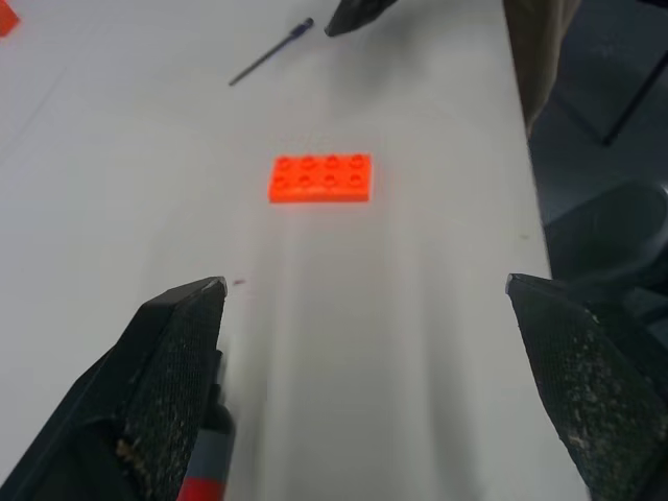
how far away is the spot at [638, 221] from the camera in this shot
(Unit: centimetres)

30.9

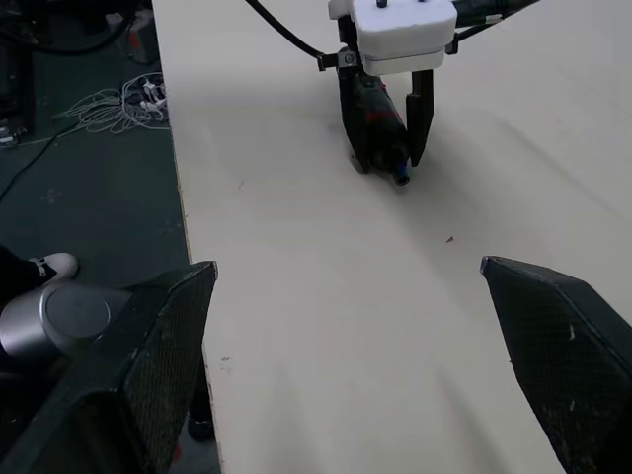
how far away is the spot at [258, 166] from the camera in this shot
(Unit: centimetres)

29.0

